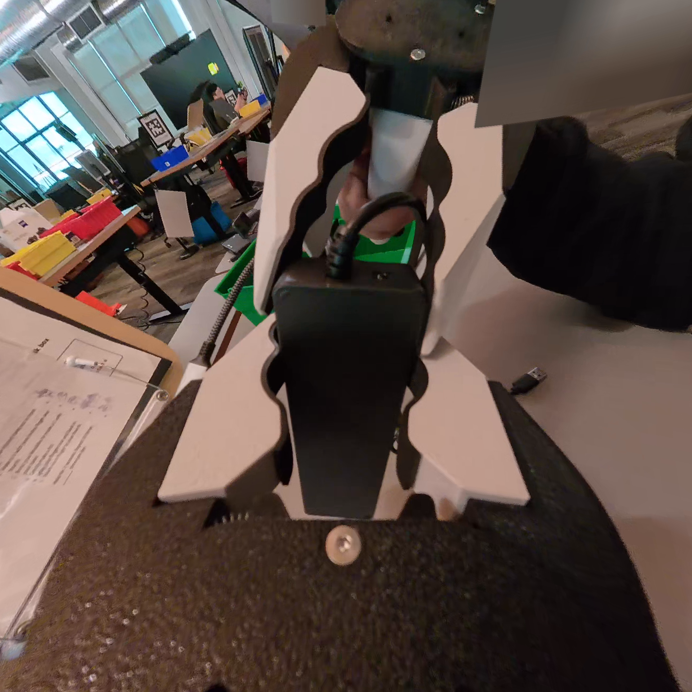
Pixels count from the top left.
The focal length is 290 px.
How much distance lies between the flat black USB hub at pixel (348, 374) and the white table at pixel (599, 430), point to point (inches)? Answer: Roughly 10.4 inches.
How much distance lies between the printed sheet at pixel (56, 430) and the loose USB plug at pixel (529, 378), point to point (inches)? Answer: Roughly 17.7 inches.
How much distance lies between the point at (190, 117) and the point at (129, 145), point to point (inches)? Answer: Roughly 48.0 inches.
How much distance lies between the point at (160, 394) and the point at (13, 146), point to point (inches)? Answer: Roughly 307.0 inches.
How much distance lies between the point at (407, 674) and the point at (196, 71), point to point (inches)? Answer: Roughly 285.8 inches.
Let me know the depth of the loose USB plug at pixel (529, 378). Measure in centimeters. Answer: 28.6 centimeters or so.
